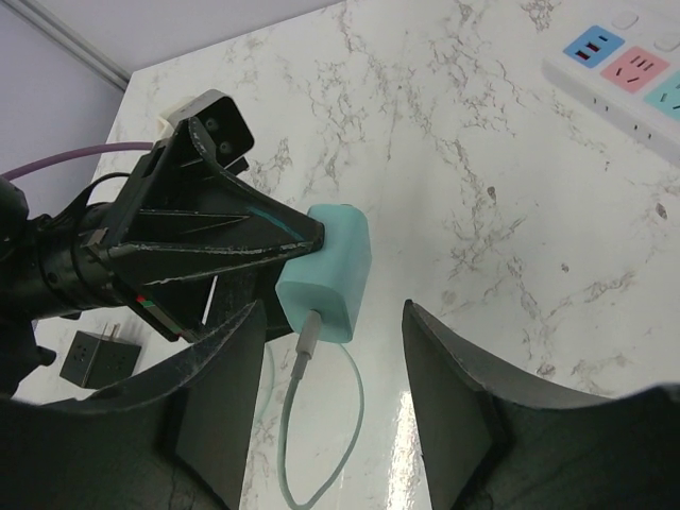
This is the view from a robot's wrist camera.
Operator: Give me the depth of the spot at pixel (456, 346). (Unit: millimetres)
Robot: about 102 mm
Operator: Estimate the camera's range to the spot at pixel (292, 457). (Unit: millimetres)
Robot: about 390 mm
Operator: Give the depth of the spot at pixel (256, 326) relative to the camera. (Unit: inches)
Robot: about 5.4 in
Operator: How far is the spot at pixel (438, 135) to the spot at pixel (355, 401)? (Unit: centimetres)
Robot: about 27.9 cm
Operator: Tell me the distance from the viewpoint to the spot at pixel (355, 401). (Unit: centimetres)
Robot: about 38.0 cm
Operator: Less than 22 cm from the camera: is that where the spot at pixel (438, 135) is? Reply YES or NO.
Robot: NO
